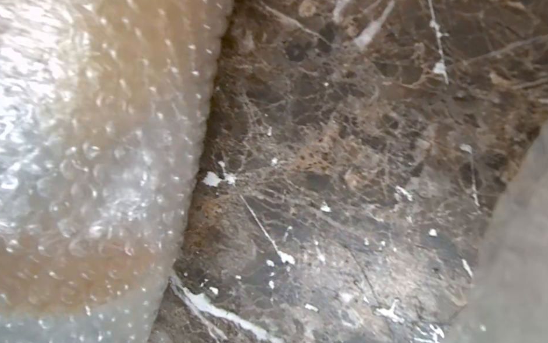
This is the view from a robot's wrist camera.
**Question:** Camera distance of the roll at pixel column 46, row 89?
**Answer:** 6.3 inches

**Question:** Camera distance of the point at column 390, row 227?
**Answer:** 6.5 inches

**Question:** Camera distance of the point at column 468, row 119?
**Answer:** 5.6 inches

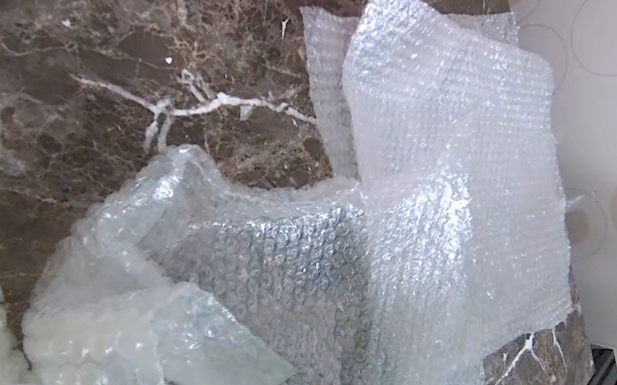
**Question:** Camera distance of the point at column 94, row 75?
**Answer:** 10.6 inches

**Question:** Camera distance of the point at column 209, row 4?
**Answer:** 12.9 inches

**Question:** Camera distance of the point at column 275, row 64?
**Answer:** 14.0 inches

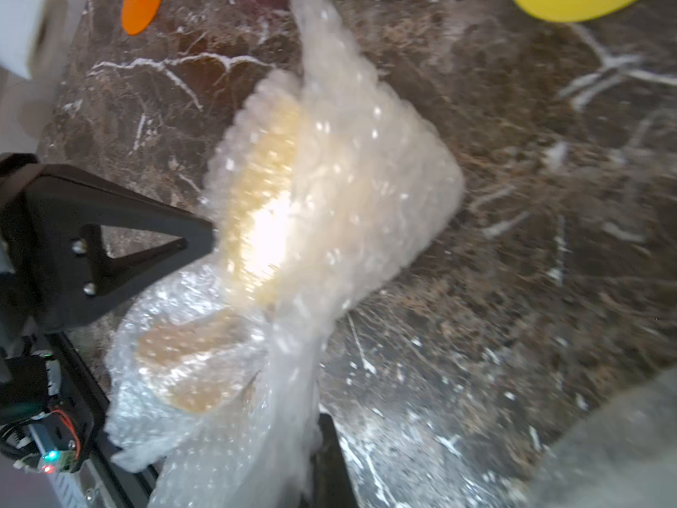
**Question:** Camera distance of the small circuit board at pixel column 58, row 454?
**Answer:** 11.0 inches

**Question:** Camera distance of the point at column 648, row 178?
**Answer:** 6.3 inches

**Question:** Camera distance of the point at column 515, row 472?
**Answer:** 6.5 inches

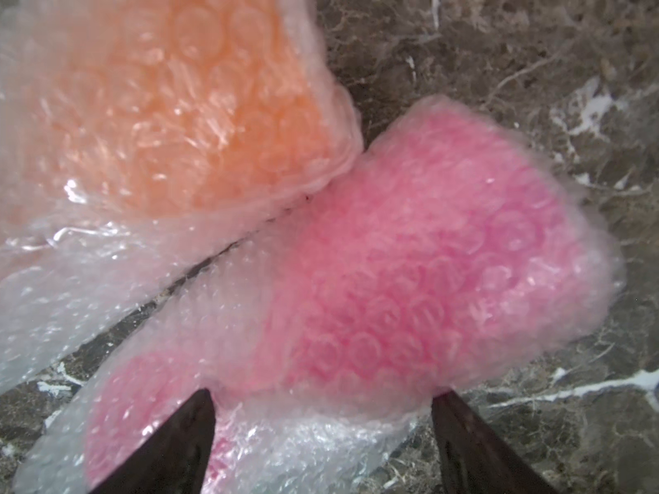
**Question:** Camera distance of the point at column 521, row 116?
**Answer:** 6.1 inches

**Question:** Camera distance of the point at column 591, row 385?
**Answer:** 7.2 inches

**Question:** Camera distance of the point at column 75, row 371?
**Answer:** 6.6 inches

